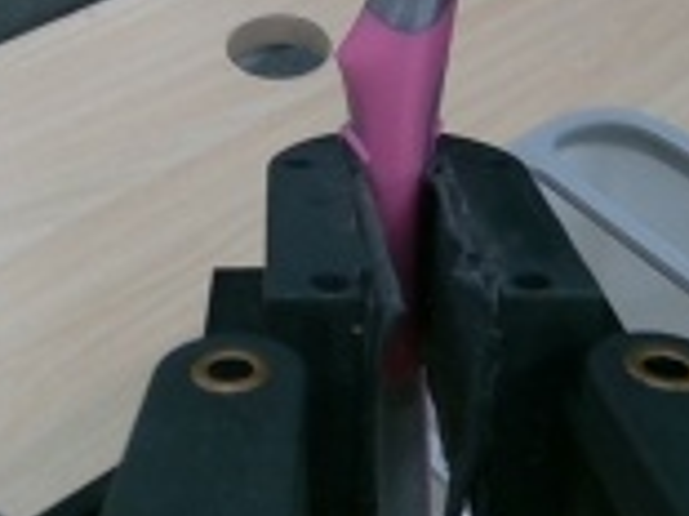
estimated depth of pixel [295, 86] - 43.2 centimeters
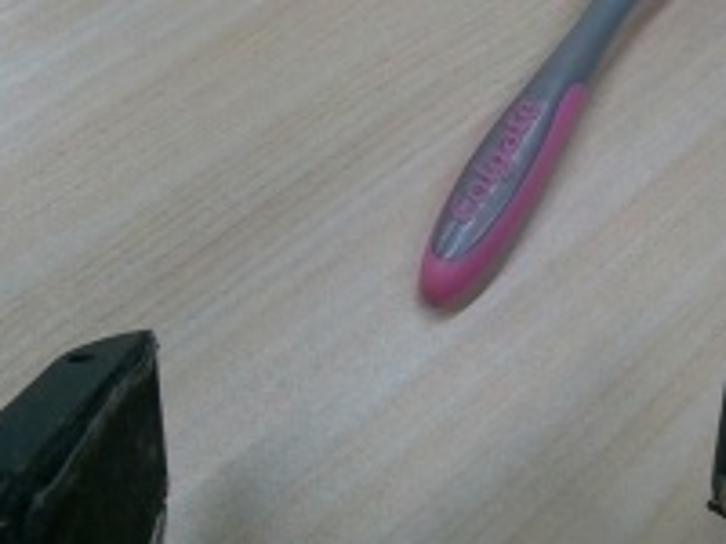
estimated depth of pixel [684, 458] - 11.7 centimeters
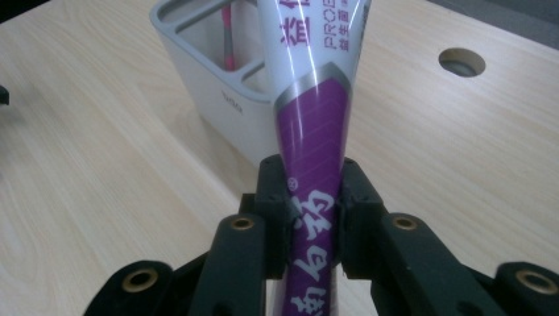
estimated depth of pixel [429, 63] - 33.0 centimeters
